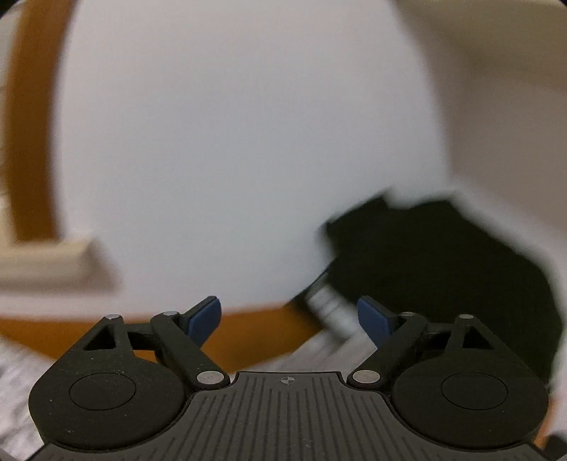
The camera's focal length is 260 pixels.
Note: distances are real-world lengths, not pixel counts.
<question>Distance, pixel x=249, y=166 to pixel x=127, y=247? Tell me briefly.</question>
<answer>About 17.4 cm.</answer>
<question>How much distance separates the camera from pixel x=127, y=247? Tell me briefly.</question>
<answer>I'd estimate 26.1 cm.</answer>
<question>In this image, is pixel x=447, y=111 over 70 cm away from the camera? (Y/N)</question>
<answer>N</answer>
<question>Estimate the true distance between pixel x=274, y=271 and pixel x=72, y=335. Tell me briefly.</question>
<answer>Looks like 29.6 cm.</answer>
<question>Can you estimate how far pixel x=447, y=111 is from pixel x=107, y=237? Tell me briefly.</question>
<answer>I get 61.9 cm.</answer>
<question>Tell me how far into the scene pixel x=107, y=237 sits, measured from the camera. Tell me briefly.</question>
<answer>Depth: 24.4 cm.</answer>
<question>Is pixel x=454, y=349 located more distant from the camera compared to pixel x=72, y=335? (Y/N)</question>
<answer>N</answer>
